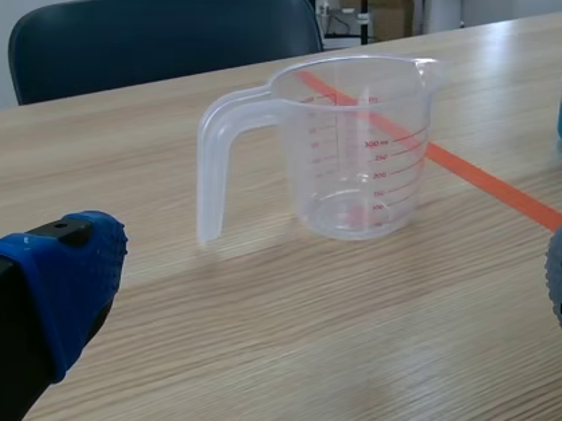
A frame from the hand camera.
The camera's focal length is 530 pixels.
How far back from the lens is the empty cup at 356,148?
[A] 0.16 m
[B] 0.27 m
[B] 0.27 m
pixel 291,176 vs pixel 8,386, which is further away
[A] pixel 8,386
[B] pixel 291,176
[B] pixel 291,176
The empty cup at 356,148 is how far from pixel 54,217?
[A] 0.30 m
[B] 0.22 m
[B] 0.22 m
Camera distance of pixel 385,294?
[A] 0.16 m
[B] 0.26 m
[B] 0.26 m
